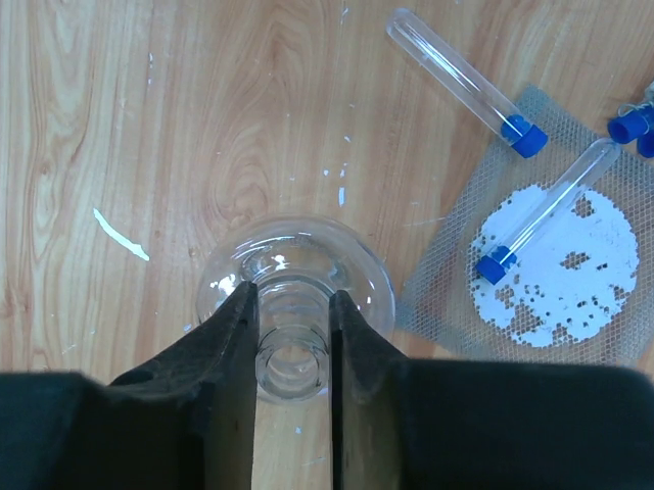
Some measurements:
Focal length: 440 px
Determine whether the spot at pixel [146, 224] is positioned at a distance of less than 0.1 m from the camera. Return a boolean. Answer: False
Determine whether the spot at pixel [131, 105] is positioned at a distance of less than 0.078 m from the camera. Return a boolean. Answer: False
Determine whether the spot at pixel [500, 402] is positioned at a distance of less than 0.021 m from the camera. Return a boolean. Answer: False
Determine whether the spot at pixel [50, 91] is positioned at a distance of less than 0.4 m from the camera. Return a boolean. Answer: True
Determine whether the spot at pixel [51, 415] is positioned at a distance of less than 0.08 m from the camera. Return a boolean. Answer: True
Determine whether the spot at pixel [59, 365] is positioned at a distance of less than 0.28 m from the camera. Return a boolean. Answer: True
